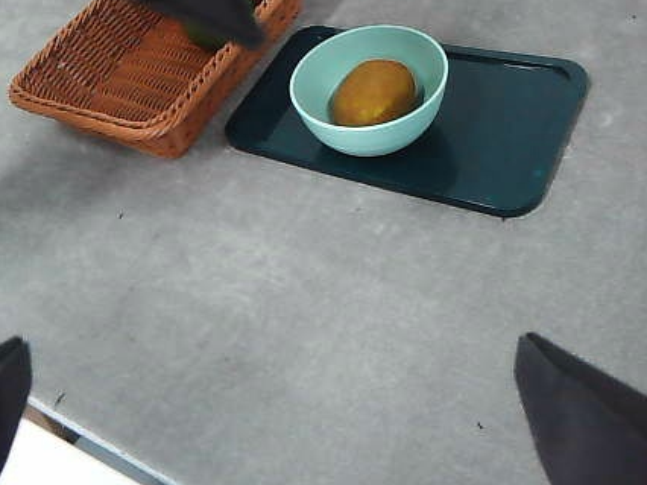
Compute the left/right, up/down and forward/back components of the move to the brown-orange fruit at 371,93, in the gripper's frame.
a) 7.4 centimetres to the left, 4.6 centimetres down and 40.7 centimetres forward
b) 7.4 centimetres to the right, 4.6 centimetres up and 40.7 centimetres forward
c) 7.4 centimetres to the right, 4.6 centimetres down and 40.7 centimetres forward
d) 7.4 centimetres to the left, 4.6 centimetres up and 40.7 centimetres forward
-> c
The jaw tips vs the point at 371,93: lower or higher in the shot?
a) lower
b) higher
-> a
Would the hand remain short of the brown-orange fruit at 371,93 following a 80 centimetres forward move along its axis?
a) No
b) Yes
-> a
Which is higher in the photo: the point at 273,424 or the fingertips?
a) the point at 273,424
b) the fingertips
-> b
